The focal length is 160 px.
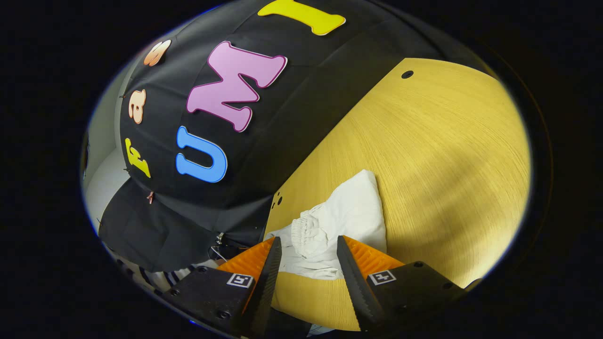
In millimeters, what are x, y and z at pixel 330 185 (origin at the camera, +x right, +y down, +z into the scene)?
(78, 36, 409)

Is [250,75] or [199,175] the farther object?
[199,175]

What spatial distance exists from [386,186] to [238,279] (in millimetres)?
250

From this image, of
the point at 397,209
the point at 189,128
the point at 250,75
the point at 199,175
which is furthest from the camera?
the point at 199,175

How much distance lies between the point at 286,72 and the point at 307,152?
1.331 feet

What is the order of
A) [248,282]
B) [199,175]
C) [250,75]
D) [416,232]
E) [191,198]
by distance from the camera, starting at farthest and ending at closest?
[191,198], [199,175], [250,75], [416,232], [248,282]

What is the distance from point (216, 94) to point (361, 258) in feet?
2.024

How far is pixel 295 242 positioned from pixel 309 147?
474 mm

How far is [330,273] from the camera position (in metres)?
0.194

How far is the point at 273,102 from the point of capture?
18.37 inches

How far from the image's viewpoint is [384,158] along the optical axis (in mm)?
265

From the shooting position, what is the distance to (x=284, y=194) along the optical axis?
766 millimetres

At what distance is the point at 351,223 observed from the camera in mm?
192

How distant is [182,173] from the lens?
27.03 inches

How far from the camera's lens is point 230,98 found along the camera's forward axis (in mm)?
427

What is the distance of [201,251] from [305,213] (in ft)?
3.444

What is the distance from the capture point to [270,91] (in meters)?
0.430

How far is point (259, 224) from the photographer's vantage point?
1.047 meters

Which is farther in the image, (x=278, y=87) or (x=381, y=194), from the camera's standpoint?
(x=278, y=87)

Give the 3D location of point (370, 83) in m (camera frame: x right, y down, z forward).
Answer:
(0.261, -0.387, 0.433)

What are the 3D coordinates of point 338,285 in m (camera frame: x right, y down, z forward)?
(0.061, 0.216, 0.186)

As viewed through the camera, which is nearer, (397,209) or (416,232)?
(416,232)

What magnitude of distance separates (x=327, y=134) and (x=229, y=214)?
0.925 metres
